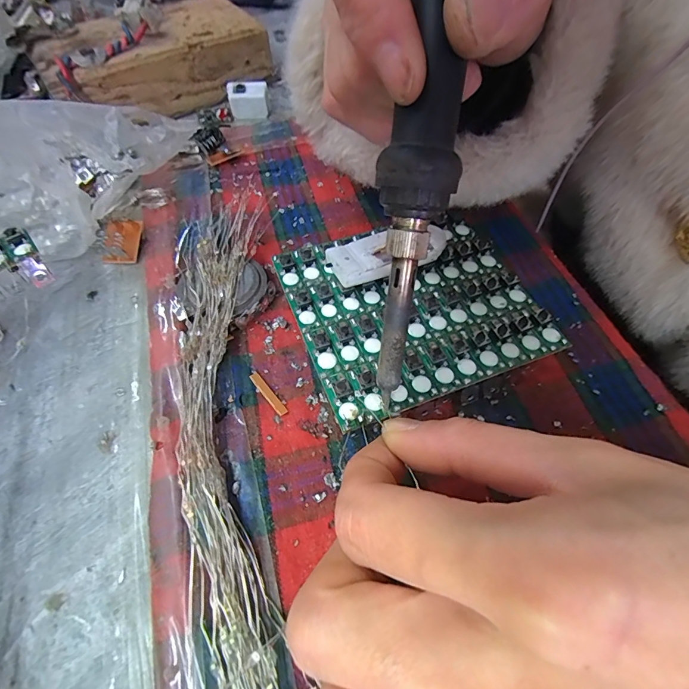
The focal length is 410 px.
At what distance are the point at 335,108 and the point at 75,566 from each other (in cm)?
17.4

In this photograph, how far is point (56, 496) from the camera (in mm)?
142

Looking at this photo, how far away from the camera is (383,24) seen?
0.093 meters

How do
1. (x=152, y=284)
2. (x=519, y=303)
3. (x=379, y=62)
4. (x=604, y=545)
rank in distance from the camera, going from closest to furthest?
(x=604, y=545) < (x=379, y=62) < (x=519, y=303) < (x=152, y=284)

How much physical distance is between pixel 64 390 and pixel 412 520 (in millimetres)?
154

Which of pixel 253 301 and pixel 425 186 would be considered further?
pixel 253 301

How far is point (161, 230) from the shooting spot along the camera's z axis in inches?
8.31

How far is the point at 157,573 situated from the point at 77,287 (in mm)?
142

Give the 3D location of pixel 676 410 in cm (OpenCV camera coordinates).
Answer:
(12.6, 2.5, 15.4)

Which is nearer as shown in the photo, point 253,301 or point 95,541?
point 95,541

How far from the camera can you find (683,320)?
0.541 feet

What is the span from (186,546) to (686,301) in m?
0.203

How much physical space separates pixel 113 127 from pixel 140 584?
8.21 inches

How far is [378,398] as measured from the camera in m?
0.144

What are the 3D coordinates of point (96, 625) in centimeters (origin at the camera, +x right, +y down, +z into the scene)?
(-7.4, 8.4, 12.1)

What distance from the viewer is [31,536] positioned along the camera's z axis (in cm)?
13.5

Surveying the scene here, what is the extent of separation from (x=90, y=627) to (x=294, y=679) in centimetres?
6.3

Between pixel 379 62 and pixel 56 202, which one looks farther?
pixel 56 202

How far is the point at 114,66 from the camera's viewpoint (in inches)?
9.70

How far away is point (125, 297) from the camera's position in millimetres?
192

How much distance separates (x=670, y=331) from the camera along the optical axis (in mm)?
173

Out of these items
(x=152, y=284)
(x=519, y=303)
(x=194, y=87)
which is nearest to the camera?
(x=519, y=303)

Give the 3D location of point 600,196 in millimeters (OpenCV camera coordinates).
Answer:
(118, -68, 187)
